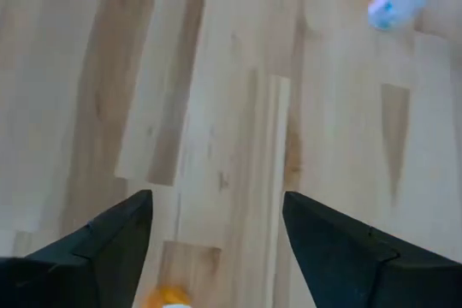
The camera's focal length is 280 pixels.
You point straight at the bottle located at 391,13 after moving 0.177 m right and 0.095 m up.
